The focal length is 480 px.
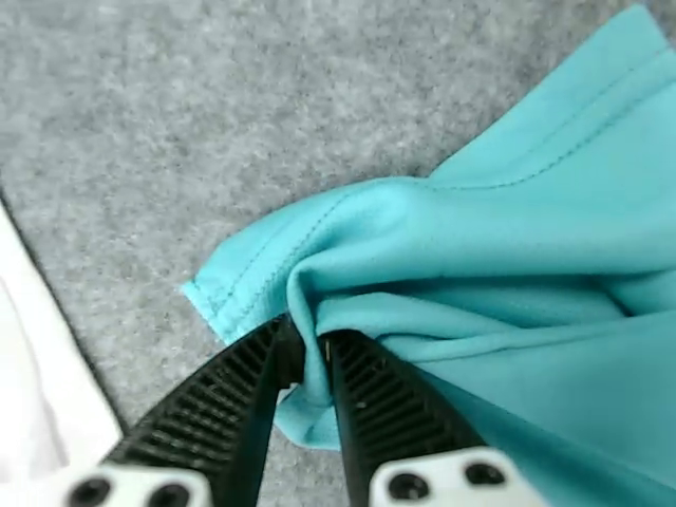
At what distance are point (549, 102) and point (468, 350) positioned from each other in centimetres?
6.7

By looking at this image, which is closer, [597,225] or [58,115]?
[597,225]

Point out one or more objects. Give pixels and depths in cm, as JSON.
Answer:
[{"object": "teal shirt", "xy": [496, 275], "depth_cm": 12.4}]

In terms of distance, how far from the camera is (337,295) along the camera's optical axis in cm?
13.0

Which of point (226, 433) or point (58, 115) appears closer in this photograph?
point (226, 433)

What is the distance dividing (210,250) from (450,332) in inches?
2.77

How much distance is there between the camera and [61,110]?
137mm

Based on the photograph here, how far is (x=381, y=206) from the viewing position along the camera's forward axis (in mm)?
120

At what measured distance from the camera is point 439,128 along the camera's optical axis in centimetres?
12.9

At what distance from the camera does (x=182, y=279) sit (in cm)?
14.0

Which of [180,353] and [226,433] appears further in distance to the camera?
[180,353]

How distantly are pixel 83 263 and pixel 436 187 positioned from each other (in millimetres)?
103

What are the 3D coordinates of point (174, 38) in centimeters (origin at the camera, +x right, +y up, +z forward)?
(-4.1, 5.7, 13.1)

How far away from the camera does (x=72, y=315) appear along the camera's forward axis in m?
0.145

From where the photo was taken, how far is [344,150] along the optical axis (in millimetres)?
131

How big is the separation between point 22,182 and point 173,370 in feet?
0.230

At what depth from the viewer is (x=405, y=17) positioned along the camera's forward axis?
0.126m

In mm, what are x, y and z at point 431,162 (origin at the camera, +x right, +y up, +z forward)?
(28, 23, 130)
